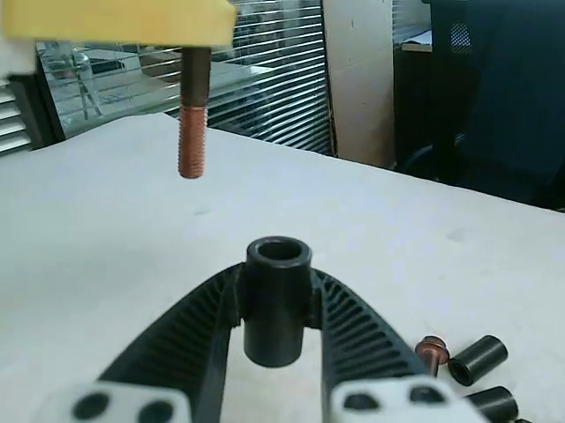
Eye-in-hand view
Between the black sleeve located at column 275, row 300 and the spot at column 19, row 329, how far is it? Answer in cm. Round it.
Somewhere around 27 cm.
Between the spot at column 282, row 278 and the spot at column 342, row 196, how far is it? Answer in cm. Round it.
Somewhere around 34 cm.
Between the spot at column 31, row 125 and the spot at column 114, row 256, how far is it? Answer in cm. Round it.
Somewhere around 52 cm.
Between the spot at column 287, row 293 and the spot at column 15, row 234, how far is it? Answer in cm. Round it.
Somewhere around 41 cm.
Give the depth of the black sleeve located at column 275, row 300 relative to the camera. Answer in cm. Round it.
Around 12 cm.
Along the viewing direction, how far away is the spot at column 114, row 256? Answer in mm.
Somewhere near 370 mm.
